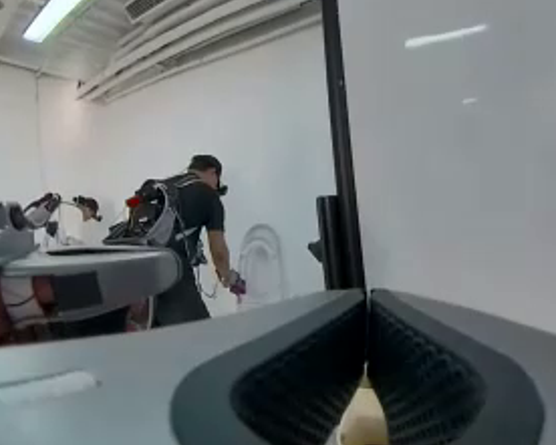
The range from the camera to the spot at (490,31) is 0.188 m.
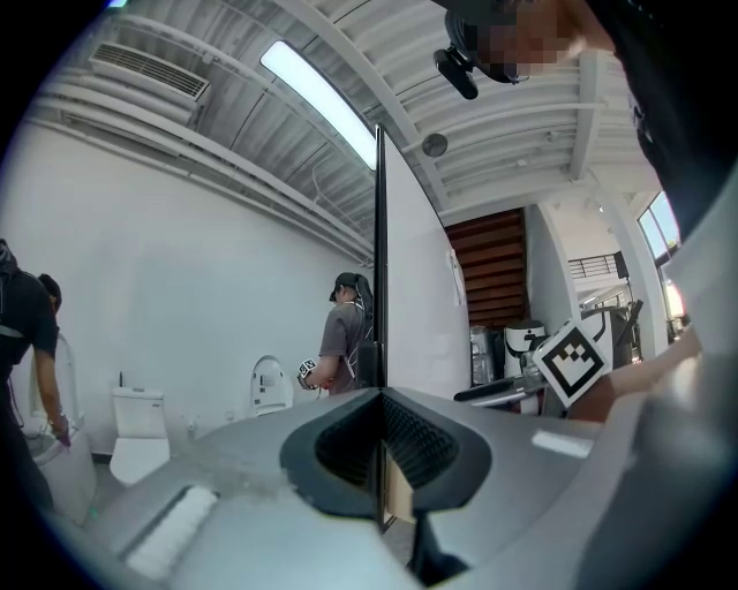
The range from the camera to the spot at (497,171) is 1.335 m.
